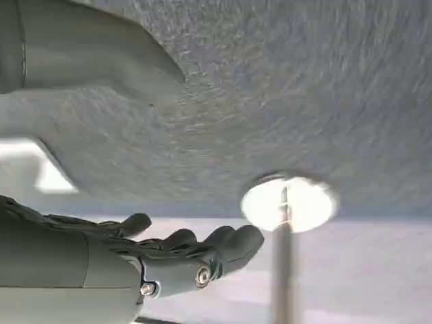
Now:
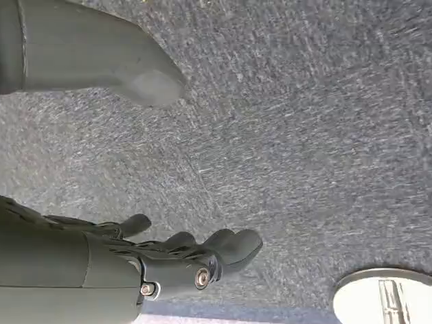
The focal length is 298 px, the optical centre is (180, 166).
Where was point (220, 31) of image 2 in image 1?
out of view
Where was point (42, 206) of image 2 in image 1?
out of view
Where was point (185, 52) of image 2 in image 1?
out of view
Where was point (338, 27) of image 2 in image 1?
out of view
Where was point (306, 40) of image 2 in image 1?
out of view
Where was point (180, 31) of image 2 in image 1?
out of view
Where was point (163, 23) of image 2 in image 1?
out of view
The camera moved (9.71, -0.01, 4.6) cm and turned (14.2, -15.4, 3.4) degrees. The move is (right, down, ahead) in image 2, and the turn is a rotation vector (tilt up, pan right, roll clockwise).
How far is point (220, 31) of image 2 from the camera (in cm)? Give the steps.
Match in image 1: out of view, so can't triangulate
Depth by eye: about 63.7 cm
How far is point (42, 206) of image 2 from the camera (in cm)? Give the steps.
Match in image 1: out of view, so can't triangulate
Depth by eye: about 134.1 cm
